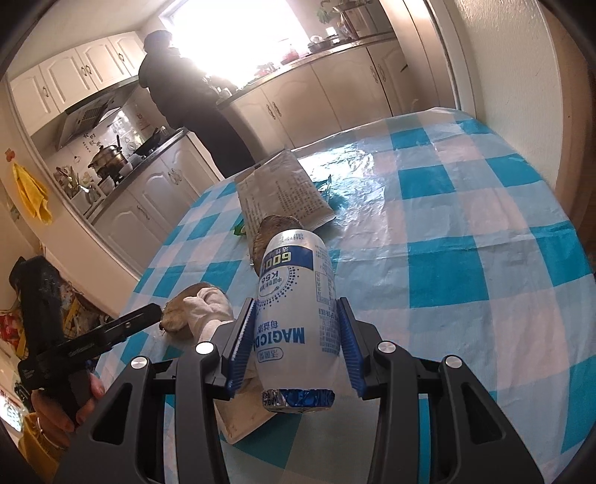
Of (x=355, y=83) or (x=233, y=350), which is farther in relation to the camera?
(x=355, y=83)

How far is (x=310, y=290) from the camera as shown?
0.335 feet

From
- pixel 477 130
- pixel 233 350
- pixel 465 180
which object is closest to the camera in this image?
pixel 233 350

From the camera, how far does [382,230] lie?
188 mm

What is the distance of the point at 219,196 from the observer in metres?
0.44

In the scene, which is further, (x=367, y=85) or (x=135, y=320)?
(x=367, y=85)

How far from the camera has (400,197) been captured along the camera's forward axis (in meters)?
0.20

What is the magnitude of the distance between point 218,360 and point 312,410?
0.05 m

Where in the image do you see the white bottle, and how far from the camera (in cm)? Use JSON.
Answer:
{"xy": [296, 313], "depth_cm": 9.5}

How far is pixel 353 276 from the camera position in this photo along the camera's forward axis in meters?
0.17

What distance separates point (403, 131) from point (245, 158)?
136.0 centimetres

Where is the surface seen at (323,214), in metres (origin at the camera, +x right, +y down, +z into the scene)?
(0.022, -0.031, 0.216)

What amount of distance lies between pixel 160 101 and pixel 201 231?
1.42 m

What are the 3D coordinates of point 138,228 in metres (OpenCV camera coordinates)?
(-1.089, -0.123, 1.271)

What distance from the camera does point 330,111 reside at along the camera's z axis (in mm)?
1459

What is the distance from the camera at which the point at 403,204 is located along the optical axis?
0.20m

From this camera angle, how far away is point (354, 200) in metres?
0.23

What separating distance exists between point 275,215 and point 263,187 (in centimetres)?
5.9
